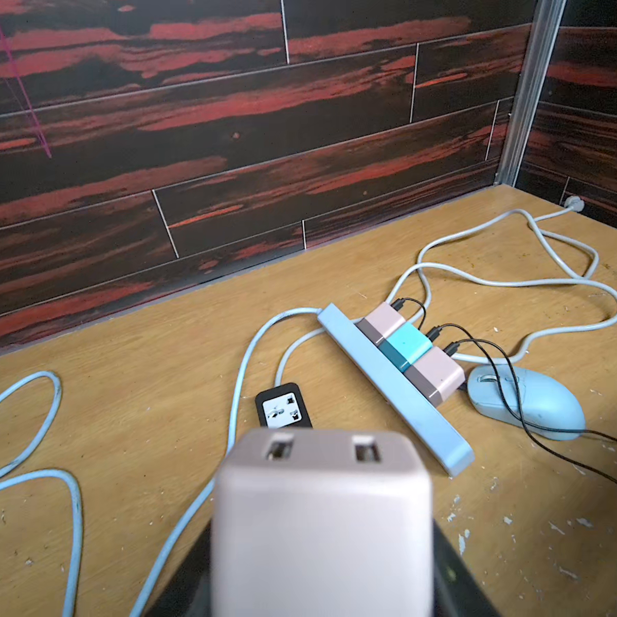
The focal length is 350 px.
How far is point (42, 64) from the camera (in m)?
0.37
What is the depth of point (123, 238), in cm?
50.2
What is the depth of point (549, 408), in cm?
32.7
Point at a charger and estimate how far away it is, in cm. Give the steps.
Location: (321, 513)
Endpoints: (212, 522), (433, 522)
Size in the image = 433 - 212 = 221 px
True size ≈ 4.1 cm
Distance from the camera = focal length · true size / size in the image = 350 · 4.1 / 221 = 6.5 cm
